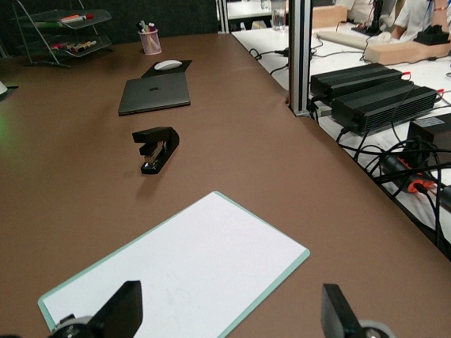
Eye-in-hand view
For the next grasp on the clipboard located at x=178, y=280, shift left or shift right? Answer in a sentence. To line up with the clipboard located at x=178, y=280, the gripper must shift left.
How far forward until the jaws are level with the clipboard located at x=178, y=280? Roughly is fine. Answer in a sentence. Looking down the gripper's axis, the fingertips are behind the clipboard located at x=178, y=280 by 10in.
